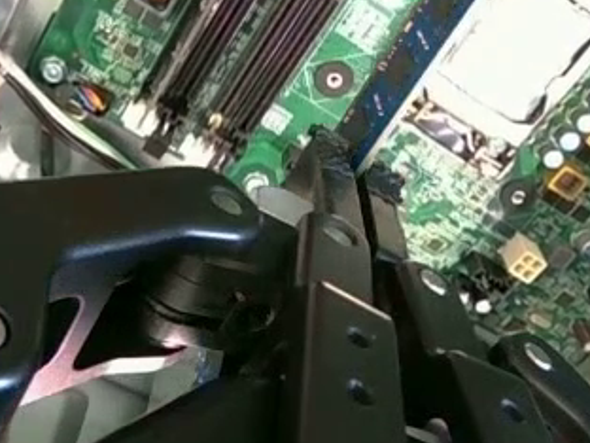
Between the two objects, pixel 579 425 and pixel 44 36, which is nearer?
pixel 579 425

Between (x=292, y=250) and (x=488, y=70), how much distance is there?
129mm

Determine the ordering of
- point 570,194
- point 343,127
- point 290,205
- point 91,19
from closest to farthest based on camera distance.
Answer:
point 290,205 < point 343,127 < point 91,19 < point 570,194

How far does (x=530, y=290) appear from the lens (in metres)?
0.271

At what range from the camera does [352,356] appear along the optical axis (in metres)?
0.088

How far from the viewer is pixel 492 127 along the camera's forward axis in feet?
0.761

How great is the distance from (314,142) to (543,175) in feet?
0.360

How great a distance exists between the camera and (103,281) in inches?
3.76

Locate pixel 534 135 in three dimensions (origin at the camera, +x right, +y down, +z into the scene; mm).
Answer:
(75, -27, 239)

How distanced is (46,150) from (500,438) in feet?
0.656

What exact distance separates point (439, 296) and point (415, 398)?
0.024 meters

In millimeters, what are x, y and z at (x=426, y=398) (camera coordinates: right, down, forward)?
(18, 24, 101)

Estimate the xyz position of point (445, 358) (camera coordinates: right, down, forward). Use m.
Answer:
(0.020, 0.018, 0.100)

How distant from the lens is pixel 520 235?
0.257m

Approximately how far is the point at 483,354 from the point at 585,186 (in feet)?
0.506

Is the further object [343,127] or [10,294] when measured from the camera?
[343,127]

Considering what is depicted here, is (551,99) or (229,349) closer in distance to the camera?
(229,349)

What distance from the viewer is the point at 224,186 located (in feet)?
0.384

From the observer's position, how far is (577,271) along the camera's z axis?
0.877 feet

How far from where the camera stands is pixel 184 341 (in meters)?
0.109

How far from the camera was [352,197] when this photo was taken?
5.69 inches

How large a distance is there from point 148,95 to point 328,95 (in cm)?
5.5

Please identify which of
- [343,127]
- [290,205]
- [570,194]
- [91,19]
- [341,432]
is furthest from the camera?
[570,194]
